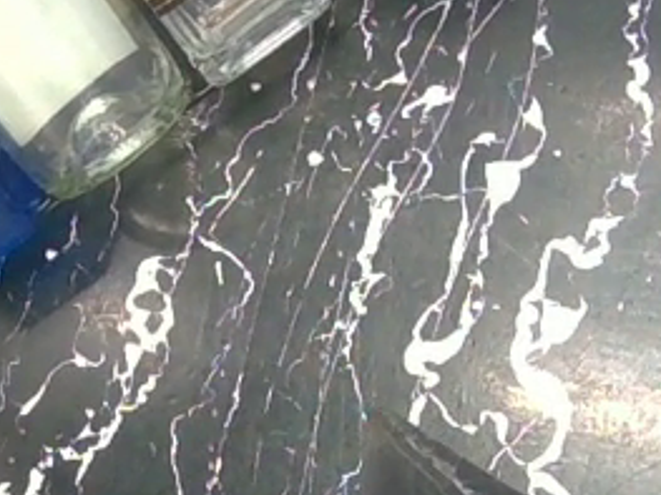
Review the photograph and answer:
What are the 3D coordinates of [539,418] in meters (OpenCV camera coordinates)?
(0.076, 0.064, 0.383)

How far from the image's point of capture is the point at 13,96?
41.7 cm

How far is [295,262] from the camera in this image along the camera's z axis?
42.9cm

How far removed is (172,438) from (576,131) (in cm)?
20.6

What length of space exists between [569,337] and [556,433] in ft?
0.119

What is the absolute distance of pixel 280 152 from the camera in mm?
448

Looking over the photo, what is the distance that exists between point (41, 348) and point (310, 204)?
0.144 metres

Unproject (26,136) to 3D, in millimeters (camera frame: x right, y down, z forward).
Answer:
(-133, -49, 421)

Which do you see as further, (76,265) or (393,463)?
(76,265)

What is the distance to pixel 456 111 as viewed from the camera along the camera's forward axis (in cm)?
42.9

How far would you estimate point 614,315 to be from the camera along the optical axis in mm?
387

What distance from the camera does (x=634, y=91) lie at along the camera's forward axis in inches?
16.19

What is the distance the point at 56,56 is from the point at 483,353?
216mm

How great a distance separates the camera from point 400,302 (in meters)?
0.411

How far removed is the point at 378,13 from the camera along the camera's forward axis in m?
0.455

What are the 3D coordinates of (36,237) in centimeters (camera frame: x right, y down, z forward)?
(-14.5, -0.5, 47.3)

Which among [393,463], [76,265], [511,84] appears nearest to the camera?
[393,463]

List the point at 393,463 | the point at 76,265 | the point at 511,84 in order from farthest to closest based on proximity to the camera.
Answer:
the point at 76,265 > the point at 511,84 > the point at 393,463

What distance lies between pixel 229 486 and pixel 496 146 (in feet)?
0.577

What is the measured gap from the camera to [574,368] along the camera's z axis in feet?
1.262

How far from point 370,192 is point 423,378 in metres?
0.083
